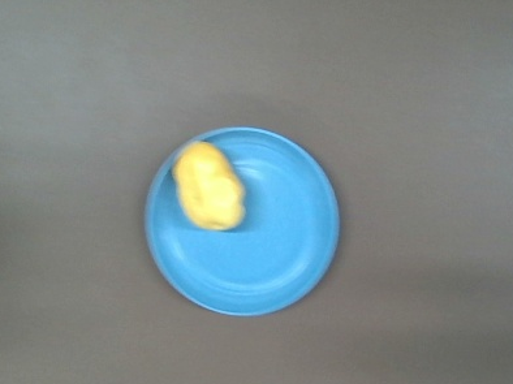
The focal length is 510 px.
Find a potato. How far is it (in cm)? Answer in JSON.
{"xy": [207, 186], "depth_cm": 49.0}
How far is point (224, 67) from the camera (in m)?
0.524
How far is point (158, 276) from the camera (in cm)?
56.2
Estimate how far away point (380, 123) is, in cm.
52.4
